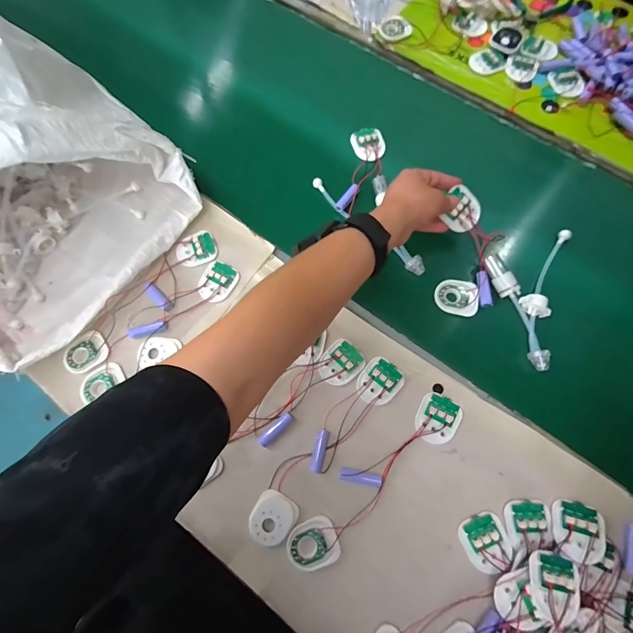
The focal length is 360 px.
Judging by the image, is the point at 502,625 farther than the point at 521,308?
No

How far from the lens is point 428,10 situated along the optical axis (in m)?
0.65

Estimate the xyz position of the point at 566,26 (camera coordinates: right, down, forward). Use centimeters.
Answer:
(44.0, -51.0, 63.9)

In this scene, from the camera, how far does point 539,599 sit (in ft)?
1.16

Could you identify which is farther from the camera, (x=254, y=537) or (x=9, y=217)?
(x=9, y=217)

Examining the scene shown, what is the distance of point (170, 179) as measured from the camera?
1.712 ft

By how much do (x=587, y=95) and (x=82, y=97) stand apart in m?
0.76

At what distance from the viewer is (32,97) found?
0.41 meters

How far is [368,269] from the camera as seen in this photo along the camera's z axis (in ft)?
1.19

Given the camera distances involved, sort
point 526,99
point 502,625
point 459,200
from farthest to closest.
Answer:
point 526,99
point 459,200
point 502,625

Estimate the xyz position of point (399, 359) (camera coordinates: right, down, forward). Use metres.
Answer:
(0.106, 0.056, 0.467)

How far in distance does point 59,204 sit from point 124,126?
19.0 centimetres

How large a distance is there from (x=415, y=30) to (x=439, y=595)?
2.775ft

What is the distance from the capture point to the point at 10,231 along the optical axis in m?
0.54

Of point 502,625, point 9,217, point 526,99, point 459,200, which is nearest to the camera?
point 502,625

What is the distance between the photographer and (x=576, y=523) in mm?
392

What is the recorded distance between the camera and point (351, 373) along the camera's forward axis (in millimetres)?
463

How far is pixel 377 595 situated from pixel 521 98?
74.2 centimetres

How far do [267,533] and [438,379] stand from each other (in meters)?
0.27

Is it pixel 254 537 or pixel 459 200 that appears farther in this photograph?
pixel 459 200

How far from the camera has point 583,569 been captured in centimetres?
38.1

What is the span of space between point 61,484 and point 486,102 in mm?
730

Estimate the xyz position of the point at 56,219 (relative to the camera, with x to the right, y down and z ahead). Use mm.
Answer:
(-387, -144, 540)
